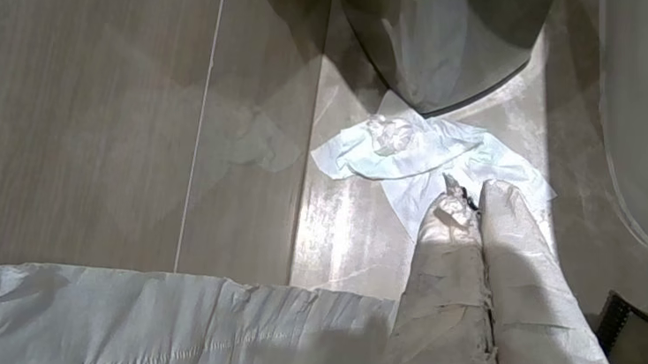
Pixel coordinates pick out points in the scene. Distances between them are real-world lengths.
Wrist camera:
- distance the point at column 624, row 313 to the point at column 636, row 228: 0.095 m
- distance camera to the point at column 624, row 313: 0.554 m
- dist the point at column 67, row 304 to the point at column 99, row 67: 0.203 m
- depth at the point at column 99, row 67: 0.306 m
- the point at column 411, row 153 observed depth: 0.655 m
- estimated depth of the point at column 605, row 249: 0.581 m
